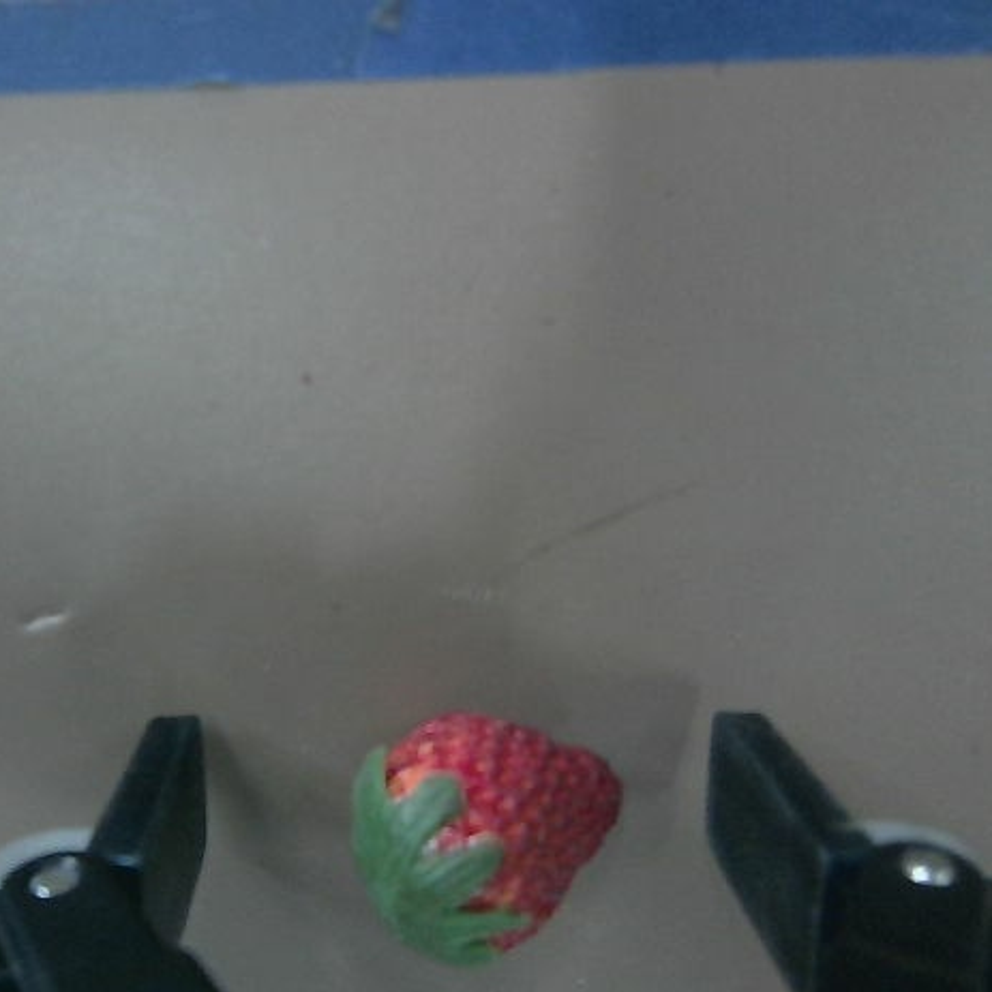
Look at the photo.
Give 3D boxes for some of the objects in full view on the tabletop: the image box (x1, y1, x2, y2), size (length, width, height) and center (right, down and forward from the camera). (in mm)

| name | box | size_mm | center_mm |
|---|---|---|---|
| red toy strawberry | [354, 713, 621, 964] | [35, 28, 20] | [-2, 45, 141] |

